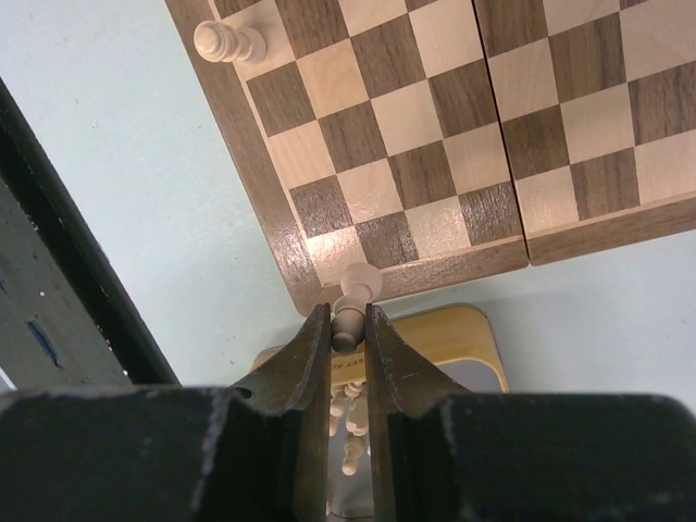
Q1. hey which is further back, point (506, 298) or point (10, 338)
A. point (10, 338)
B. point (506, 298)
A1. A

Q2. Could you check which is nearer to the camera, point (159, 300) or point (668, 91)?
A. point (159, 300)
B. point (668, 91)
A2. B

Q3. Depth estimate for point (280, 98), please.
A. 0.10 m
B. 0.22 m
C. 0.15 m
A3. B

Q4. Please compute the straight-line distance between point (234, 150) and point (280, 98).
A. 0.02 m
B. 0.04 m
C. 0.03 m
A4. B

Q5. Please tell me the depth of point (501, 85) as seen from the camera.
A. 0.20 m
B. 0.10 m
A5. A

Q6. Kindly provide the distance between point (668, 91) and point (501, 85).
A. 0.17 m
B. 0.05 m
C. 0.11 m
D. 0.07 m
A6. D

Q7. how far is it point (10, 338) to point (159, 300)
A. 0.15 m
B. 0.04 m
C. 0.29 m
D. 0.08 m
A7. A

Q8. Find the depth of point (234, 150).
A. 0.07 m
B. 0.13 m
C. 0.04 m
D. 0.24 m
A8. D

